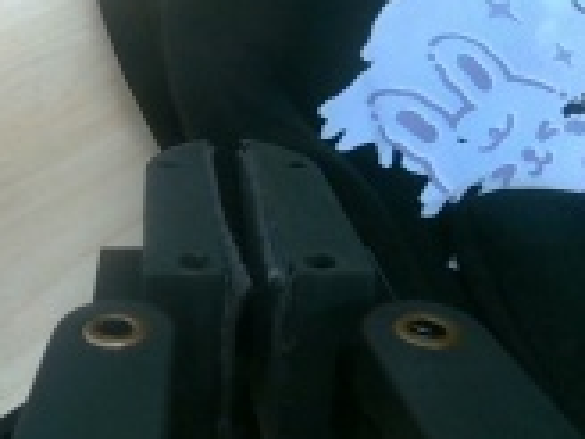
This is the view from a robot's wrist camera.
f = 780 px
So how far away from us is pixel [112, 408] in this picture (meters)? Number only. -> 0.062
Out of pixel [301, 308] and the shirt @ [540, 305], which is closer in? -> pixel [301, 308]
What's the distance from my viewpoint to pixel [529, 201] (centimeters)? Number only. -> 22.8
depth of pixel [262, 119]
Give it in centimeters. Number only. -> 23.7
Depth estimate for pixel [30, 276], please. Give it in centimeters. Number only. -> 20.9
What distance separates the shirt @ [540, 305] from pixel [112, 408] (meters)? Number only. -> 0.177
